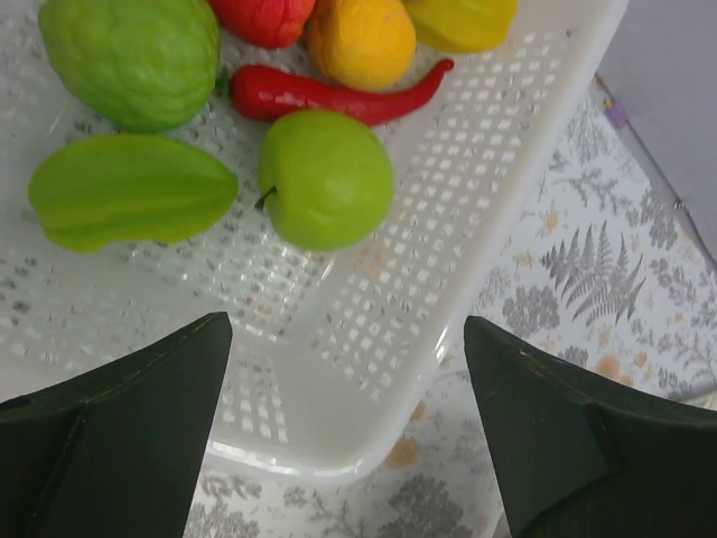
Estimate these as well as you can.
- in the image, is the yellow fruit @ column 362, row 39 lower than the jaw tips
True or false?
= False
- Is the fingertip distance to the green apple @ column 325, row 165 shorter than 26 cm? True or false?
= True
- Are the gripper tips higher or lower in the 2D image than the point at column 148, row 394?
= Higher
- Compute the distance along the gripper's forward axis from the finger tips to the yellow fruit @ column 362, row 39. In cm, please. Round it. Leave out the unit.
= 17
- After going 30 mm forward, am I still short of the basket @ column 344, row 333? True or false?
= True
